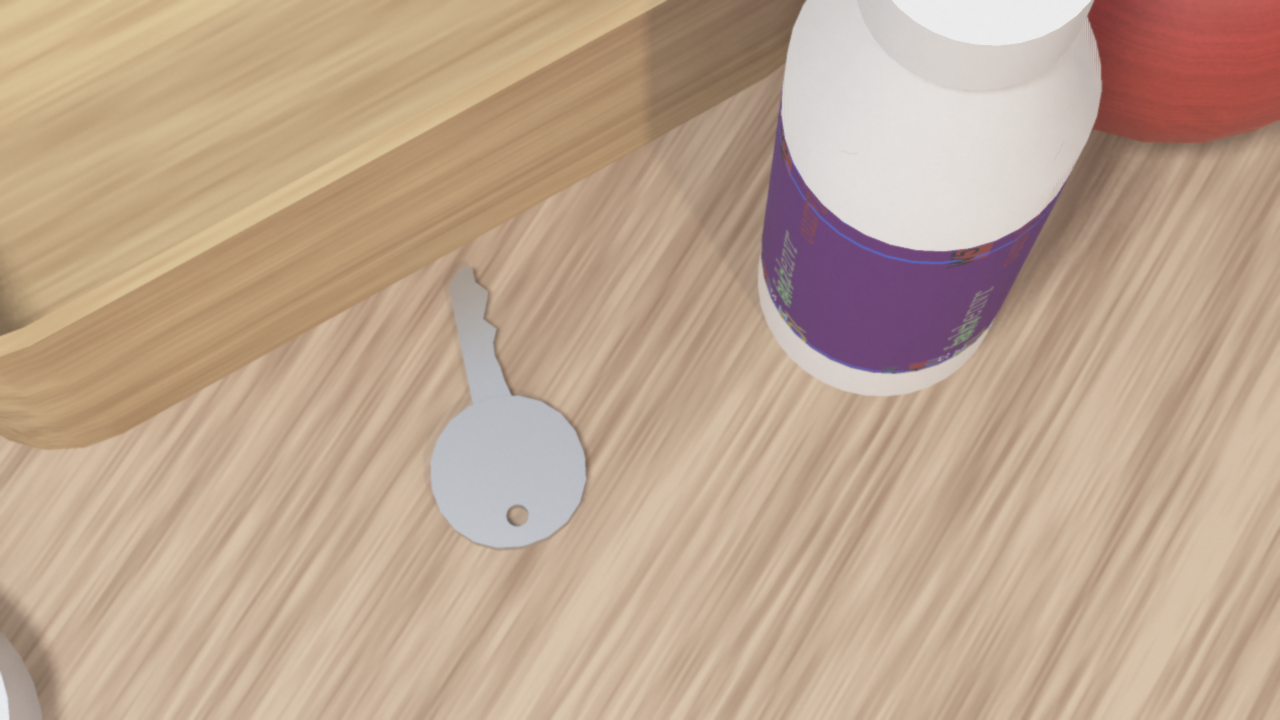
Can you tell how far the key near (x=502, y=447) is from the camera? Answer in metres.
0.360

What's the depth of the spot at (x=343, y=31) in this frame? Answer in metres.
0.383

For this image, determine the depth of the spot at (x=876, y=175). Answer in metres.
0.274

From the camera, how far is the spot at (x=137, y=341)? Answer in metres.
0.332

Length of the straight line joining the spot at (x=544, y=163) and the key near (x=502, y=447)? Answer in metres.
0.051

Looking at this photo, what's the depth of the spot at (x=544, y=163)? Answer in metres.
0.360

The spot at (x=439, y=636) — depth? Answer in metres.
0.353

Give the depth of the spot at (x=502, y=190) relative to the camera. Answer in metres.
0.361

